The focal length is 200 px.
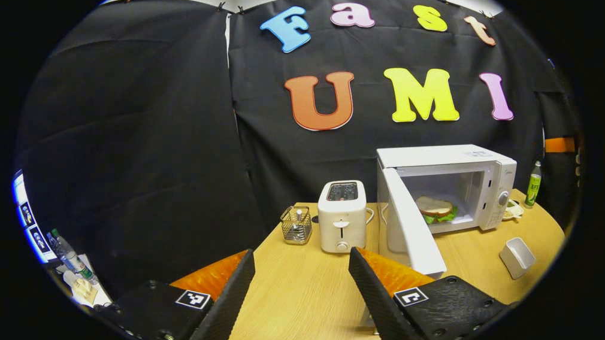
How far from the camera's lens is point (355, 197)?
449 mm

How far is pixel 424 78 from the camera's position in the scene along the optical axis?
2.114 feet

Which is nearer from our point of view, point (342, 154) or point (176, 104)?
point (176, 104)

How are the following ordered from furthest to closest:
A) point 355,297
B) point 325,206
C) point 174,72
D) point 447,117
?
point 447,117 > point 174,72 > point 325,206 > point 355,297

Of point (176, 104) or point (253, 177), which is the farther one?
point (253, 177)

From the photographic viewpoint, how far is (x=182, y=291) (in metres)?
0.066

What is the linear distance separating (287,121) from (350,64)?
41.6 centimetres

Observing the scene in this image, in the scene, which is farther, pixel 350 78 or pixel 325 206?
pixel 350 78

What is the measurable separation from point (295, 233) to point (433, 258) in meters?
0.429

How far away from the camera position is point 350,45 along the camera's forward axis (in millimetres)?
682

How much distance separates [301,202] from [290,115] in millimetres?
437

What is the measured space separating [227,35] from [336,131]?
817 millimetres

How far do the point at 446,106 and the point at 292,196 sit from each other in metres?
0.882

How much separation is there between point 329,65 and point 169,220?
966 millimetres

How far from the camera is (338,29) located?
65.9 cm

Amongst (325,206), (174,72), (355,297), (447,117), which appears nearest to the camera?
(355,297)

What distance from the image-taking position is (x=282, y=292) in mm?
332

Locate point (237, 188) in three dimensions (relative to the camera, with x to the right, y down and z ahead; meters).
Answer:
(-0.286, 0.094, 0.803)

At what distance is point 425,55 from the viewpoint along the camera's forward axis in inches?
23.84

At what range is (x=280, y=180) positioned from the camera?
2.885ft

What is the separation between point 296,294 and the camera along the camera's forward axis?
32.3cm

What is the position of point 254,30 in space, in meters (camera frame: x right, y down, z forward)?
(-0.252, -0.817, 0.714)

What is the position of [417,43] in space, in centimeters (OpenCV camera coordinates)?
(54.9, -69.2, 59.2)
